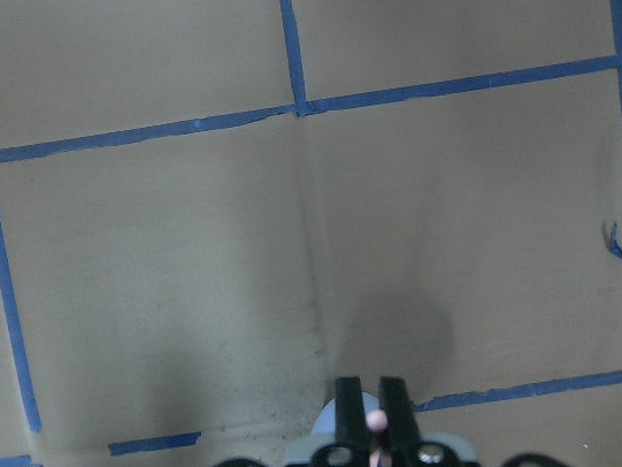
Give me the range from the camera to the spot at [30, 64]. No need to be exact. 40 centimeters
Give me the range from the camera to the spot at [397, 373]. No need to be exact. 41 centimeters
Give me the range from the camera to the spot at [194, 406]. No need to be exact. 42 centimeters
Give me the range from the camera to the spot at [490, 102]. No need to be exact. 39 centimeters
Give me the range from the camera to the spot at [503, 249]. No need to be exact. 40 centimeters
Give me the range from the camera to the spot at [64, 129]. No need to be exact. 41 centimeters
